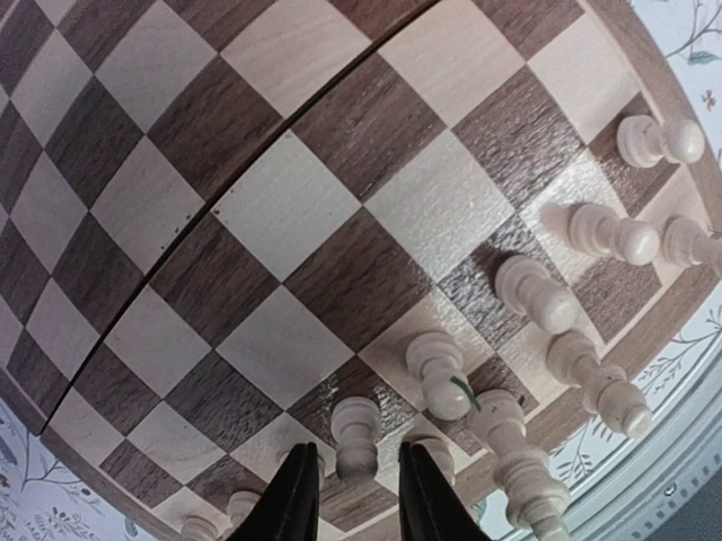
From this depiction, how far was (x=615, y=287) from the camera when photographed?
0.106 metres

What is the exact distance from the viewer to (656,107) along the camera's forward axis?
9.1 centimetres

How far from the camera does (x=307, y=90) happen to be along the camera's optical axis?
0.299ft

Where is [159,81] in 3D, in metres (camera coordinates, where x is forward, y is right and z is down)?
(0.089, -0.055, -0.051)

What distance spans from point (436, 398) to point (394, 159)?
6.0cm

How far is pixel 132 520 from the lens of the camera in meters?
0.131

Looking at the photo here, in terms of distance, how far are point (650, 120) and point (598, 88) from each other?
0.018 m

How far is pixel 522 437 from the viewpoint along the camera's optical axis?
94mm

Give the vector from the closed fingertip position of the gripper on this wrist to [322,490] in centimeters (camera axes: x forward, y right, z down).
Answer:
(2.9, -1.3, 3.0)

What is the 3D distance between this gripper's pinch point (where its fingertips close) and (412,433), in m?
0.029

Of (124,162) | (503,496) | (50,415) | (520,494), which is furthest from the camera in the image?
(503,496)

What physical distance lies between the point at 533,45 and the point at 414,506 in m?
0.121

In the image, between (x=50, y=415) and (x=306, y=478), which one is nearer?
(x=306, y=478)

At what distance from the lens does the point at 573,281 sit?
10.5 cm

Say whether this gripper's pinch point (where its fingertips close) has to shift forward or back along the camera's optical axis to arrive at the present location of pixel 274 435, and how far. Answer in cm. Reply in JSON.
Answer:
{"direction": "forward", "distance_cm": 2.3}

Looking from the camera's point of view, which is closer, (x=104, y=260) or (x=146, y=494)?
(x=104, y=260)

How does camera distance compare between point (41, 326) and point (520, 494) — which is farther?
point (41, 326)

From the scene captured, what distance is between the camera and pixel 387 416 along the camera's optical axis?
0.376 ft

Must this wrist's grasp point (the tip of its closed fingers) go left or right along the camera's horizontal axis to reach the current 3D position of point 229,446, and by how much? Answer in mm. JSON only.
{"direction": "left", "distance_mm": 45}

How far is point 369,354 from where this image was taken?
10.9 centimetres

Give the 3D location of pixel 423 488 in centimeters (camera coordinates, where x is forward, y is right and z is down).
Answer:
(7.0, 1.4, 4.6)

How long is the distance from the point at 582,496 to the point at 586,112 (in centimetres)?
19.4

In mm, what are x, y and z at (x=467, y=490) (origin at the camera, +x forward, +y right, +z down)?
(125, 42, 86)

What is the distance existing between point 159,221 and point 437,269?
7.9cm

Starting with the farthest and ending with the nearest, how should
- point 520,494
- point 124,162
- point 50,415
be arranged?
point 50,415
point 124,162
point 520,494

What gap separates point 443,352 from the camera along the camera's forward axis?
10.0cm
